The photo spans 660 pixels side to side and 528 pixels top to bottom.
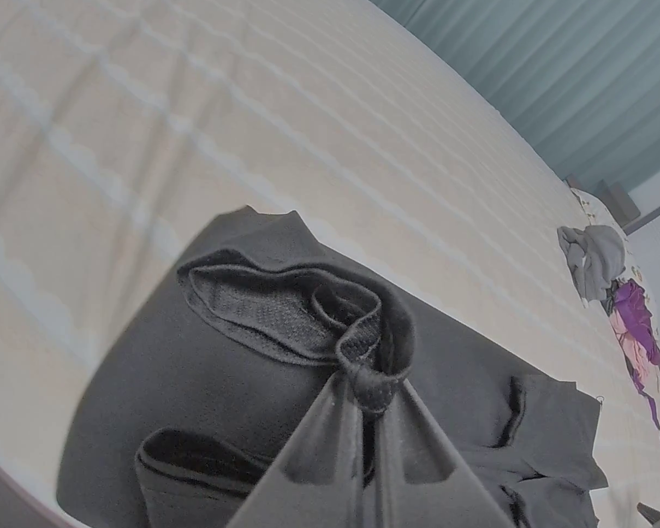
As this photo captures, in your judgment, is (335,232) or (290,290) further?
(335,232)

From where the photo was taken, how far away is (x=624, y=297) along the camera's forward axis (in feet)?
1.637

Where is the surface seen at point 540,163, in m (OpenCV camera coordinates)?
(0.870, -0.404, 0.930)

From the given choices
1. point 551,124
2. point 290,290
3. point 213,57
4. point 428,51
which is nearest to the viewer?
point 290,290

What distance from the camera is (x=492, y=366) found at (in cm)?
22.2

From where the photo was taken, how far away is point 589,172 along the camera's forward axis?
48.60 inches

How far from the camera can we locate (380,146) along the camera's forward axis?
0.312 m

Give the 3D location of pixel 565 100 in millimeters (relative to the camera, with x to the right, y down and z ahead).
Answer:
(1225, -843, 1015)

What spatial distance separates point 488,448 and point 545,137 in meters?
1.730

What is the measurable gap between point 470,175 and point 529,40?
127.0 centimetres

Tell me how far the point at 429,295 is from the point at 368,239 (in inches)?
2.90

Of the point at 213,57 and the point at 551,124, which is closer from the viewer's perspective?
the point at 213,57

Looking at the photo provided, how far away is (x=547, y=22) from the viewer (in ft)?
2.595

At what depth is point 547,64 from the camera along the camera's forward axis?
937mm

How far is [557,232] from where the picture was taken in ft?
1.807

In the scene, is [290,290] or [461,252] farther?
[461,252]

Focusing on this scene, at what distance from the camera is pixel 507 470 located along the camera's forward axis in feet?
0.540

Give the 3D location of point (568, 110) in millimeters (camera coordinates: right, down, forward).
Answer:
(1259, -802, 1042)

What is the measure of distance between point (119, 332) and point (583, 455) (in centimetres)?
42.9

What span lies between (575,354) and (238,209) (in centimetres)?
49.7

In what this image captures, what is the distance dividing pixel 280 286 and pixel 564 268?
0.595 meters

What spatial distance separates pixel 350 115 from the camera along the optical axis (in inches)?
12.37

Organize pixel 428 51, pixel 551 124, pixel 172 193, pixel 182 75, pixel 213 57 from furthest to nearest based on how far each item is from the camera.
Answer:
pixel 551 124
pixel 428 51
pixel 213 57
pixel 182 75
pixel 172 193
